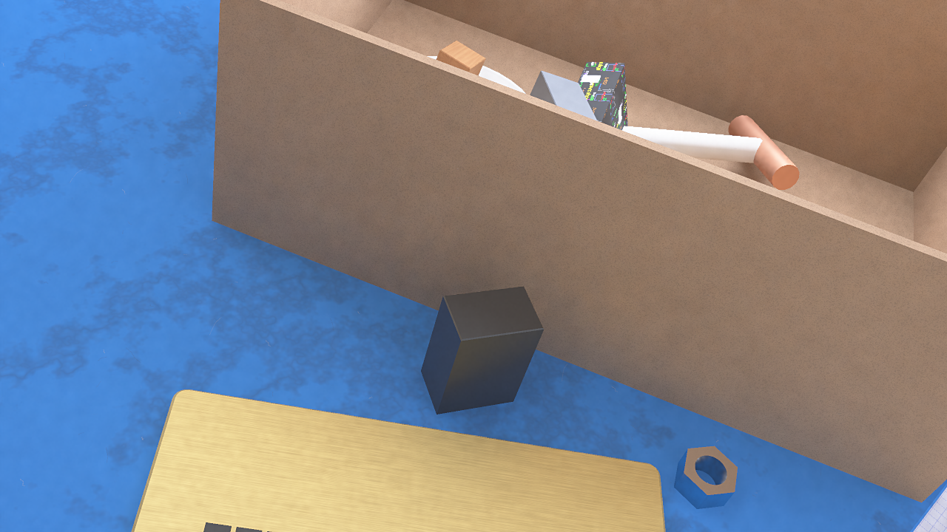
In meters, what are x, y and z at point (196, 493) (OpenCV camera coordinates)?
(-0.176, 0.144, 0.637)

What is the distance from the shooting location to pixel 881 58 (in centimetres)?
96.0

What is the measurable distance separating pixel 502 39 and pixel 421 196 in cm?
40.4

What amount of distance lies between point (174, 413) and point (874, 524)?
0.514 meters

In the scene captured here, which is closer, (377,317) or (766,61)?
(377,317)

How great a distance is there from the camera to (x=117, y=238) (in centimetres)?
77.8

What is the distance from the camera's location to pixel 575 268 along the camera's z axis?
72.3cm

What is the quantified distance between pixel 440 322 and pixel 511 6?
0.468 meters

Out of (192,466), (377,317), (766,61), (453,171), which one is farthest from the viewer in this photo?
(766,61)

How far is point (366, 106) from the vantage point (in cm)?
68.3

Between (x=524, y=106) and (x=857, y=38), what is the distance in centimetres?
46.9

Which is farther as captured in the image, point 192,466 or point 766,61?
point 766,61

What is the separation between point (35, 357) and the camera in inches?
27.21

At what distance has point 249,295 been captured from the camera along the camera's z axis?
76.8 centimetres

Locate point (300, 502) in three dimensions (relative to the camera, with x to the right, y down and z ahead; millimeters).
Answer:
(-112, 153, 648)

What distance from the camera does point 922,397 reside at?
702 millimetres

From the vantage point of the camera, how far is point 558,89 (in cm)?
83.7
